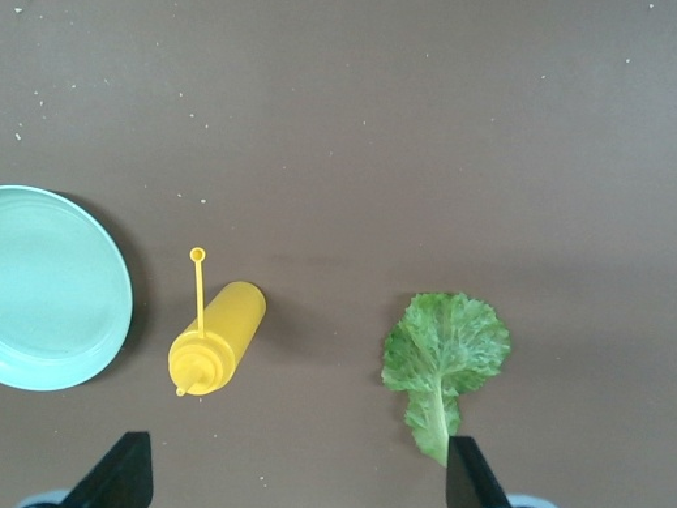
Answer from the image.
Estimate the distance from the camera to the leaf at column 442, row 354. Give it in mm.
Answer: The depth is 471mm.
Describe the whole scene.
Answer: A brown surface with small pale specks holds a light turquoise plate, a yellow squeeze bottle lying on its side and a green lettuce leaf. The plate is partly cut off on the left, the bottle lies just right of it, and the leaf is further to the right. Two dark gripper fingers reach in from the bottom edge.
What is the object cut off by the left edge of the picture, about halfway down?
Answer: It is a round, light turquoise plate.
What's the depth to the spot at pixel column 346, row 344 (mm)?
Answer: Looks like 496mm.
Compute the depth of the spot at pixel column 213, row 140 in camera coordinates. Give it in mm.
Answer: Roughly 459mm.
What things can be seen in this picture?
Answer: Plate, squeeze bottle, lettuce leaf, gripper fingers
